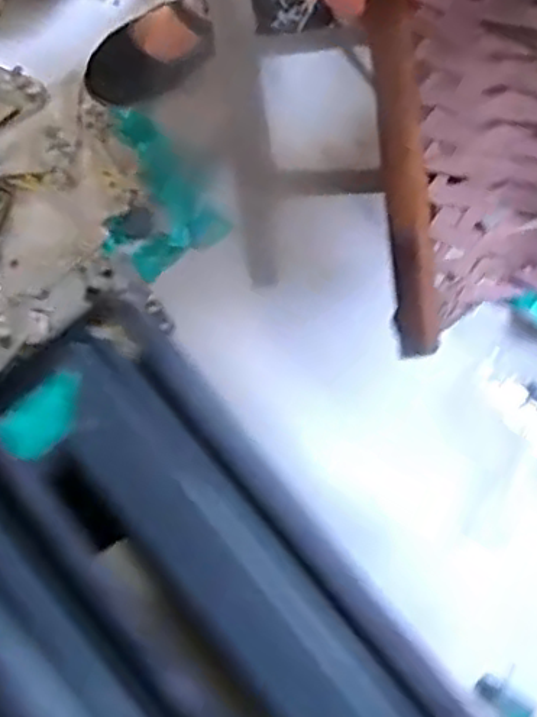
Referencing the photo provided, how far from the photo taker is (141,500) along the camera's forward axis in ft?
1.352

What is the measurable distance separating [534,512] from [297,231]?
1.341 ft

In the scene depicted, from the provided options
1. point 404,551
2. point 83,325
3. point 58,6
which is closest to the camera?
point 83,325

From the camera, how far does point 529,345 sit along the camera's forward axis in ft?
3.211

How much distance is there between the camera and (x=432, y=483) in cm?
95.8

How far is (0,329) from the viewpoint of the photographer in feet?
3.245

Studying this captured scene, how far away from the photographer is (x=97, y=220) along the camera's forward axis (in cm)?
101.3

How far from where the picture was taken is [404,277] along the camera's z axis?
58.5 cm

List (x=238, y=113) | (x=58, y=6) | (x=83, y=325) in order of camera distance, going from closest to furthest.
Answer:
(x=83, y=325)
(x=238, y=113)
(x=58, y=6)

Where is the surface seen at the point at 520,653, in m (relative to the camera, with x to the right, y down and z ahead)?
(0.275, 0.320, 0.955)

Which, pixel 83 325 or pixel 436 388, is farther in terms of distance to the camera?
pixel 436 388

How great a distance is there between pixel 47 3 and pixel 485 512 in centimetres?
81.7

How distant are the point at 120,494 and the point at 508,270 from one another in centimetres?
38.3

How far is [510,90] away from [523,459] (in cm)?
47.6

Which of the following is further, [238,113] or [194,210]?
[194,210]

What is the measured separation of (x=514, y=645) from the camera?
95.2cm

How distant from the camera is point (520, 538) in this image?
3.114 feet

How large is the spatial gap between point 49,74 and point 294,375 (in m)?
0.482

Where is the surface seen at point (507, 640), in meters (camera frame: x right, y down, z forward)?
(0.260, 0.305, 0.950)

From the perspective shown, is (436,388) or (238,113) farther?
(436,388)

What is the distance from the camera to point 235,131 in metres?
0.792

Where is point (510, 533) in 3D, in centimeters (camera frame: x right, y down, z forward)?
(26.5, 19.0, 94.7)

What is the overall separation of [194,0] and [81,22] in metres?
0.170
